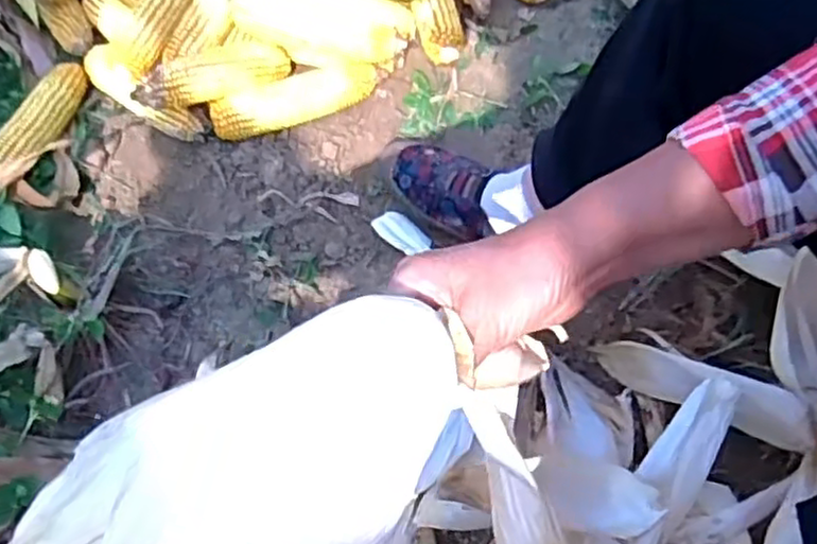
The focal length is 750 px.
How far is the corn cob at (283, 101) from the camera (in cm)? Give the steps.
Edge pixels: (212, 127), (378, 72)
Actual size ~ 20.6 cm
Size in pixels = sqrt((378 - 212)**2 + (127 - 72)**2) = 175 px
Distance from the camera = focal length * actual size / size in pixels = 750 * 20.6 / 175 = 88.3 cm
